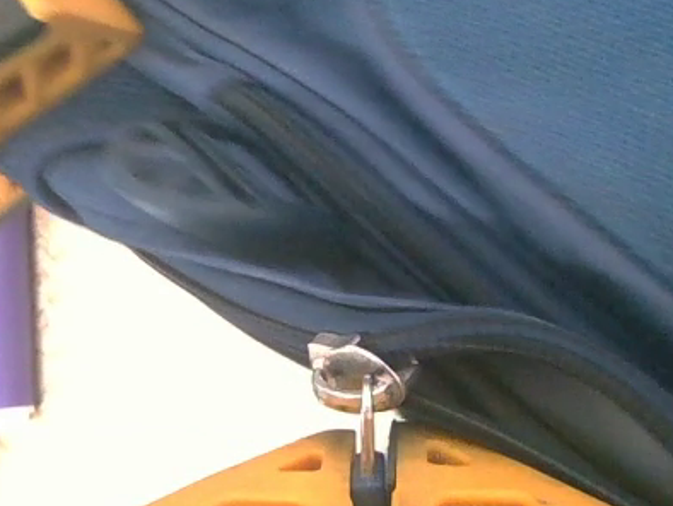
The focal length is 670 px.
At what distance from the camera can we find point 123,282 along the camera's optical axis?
232mm

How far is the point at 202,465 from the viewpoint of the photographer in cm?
20.4

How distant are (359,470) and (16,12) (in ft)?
0.337

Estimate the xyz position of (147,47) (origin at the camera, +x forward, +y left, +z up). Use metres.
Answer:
(0.151, 0.042, 0.046)

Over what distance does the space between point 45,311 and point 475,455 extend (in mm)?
207

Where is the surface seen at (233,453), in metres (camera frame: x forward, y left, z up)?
(0.200, 0.030, -0.058)

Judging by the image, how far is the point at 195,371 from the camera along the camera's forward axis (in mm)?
210

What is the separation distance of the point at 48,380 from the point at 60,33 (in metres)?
0.149

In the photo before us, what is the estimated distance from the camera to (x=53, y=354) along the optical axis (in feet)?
0.800

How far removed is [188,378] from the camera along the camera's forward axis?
212 mm

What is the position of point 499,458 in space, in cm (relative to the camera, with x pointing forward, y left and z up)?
(8.1, -2.0, -2.5)

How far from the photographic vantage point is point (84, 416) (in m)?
0.232

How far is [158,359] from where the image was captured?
0.219 metres

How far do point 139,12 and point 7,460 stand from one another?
0.571ft

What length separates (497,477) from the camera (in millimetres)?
76

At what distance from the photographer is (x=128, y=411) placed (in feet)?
0.729

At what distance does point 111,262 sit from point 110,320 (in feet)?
0.065
